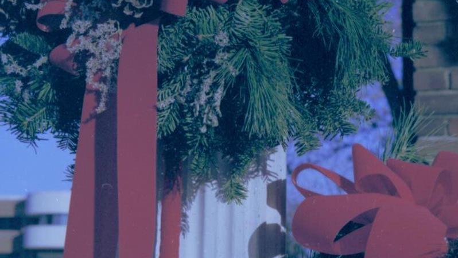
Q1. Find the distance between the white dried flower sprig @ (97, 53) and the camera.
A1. approx. 1.66 m

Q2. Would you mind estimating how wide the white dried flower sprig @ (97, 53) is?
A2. approx. 0.07 m

